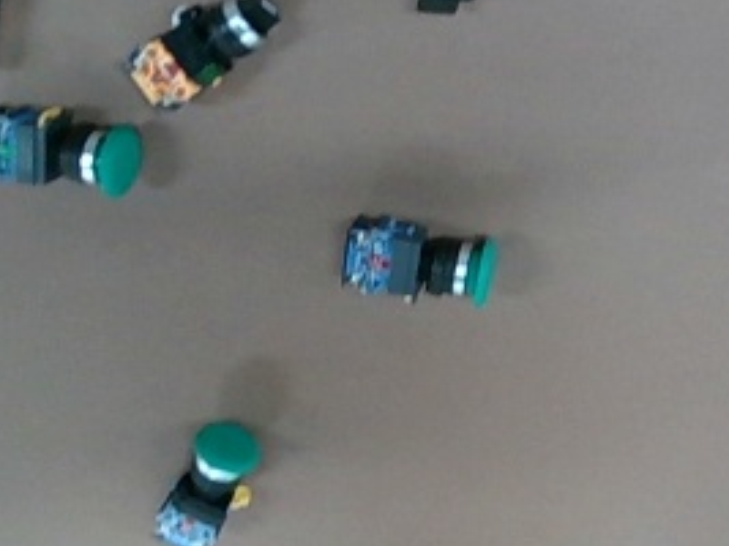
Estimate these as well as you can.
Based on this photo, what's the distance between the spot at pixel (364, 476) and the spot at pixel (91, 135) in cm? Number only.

25

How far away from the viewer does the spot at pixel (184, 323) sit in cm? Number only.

64

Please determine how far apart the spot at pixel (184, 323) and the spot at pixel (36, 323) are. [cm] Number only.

9

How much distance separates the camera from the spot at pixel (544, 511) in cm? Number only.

65

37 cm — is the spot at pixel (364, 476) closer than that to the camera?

No

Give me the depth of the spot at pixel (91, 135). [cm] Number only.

57

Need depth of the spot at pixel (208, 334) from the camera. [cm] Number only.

64

